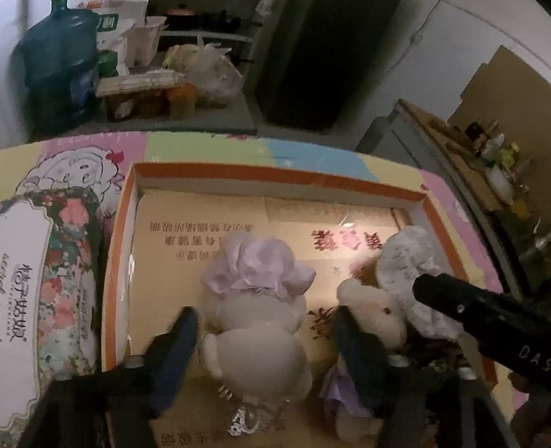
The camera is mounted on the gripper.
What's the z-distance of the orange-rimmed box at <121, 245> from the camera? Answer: About 132mm.
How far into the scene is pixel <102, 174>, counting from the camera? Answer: About 181mm.
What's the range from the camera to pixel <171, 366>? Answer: About 75mm.
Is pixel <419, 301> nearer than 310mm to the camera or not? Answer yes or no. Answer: Yes.
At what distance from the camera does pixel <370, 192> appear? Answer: About 238mm.
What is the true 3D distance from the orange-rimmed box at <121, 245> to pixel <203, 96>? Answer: About 757mm.
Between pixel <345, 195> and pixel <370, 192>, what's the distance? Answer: About 29mm.
